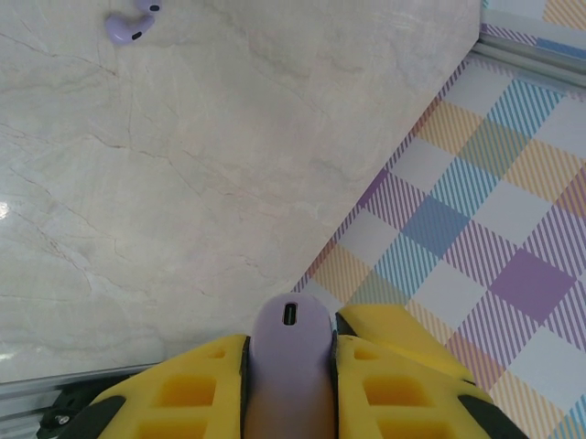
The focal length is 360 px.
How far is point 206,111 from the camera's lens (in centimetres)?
30.9

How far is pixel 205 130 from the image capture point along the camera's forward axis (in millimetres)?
320

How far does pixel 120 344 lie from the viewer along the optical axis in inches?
15.78

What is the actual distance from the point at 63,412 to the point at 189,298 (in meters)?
0.171

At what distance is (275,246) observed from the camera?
52.7 cm

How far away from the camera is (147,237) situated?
34.2 cm

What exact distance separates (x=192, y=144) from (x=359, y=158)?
1.032 feet

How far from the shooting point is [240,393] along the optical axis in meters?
0.065

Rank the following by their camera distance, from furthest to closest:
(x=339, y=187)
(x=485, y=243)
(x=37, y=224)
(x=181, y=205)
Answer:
1. (x=485, y=243)
2. (x=339, y=187)
3. (x=181, y=205)
4. (x=37, y=224)

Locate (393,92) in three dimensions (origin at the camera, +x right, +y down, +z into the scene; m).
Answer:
(0.154, -0.187, 0.524)

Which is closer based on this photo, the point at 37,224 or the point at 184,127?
the point at 37,224

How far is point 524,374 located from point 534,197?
0.288 metres

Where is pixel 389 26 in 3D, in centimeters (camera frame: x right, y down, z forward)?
(12.2, -23.4, 42.8)

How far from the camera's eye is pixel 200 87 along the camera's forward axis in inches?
11.50

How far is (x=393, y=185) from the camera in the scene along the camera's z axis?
0.712m

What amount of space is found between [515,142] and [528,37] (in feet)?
0.592

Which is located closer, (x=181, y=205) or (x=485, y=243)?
(x=181, y=205)

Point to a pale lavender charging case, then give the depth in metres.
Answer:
(291, 384), 0.071 metres
